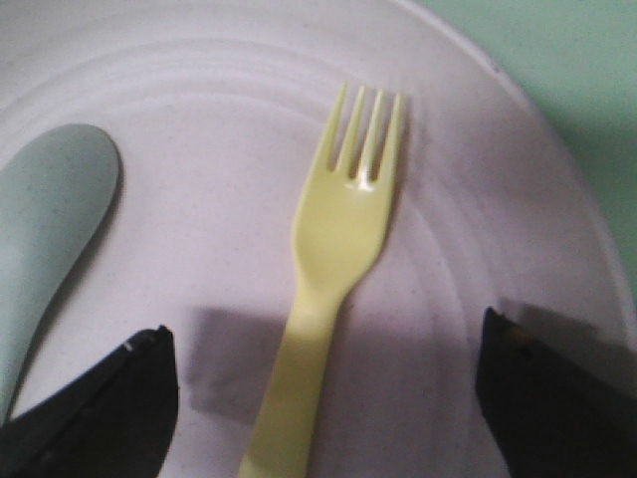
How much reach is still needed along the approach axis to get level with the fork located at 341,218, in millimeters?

About 27 millimeters, forward only.

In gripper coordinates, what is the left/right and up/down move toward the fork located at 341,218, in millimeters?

Move the gripper 4 millimeters right and 27 millimeters up.

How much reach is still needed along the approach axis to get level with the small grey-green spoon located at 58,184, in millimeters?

About 39 millimeters, forward only.

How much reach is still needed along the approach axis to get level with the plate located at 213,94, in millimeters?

About 58 millimeters, forward only.

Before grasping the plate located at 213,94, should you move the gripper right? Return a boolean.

false

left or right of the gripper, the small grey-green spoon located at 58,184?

Left.

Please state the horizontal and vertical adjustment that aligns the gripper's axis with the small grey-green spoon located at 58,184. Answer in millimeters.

You'd move 77 millimeters left and 33 millimeters up.

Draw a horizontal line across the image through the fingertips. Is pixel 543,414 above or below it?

In the image, pixel 543,414 is below the fingertips.

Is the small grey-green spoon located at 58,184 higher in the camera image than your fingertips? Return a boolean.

True.

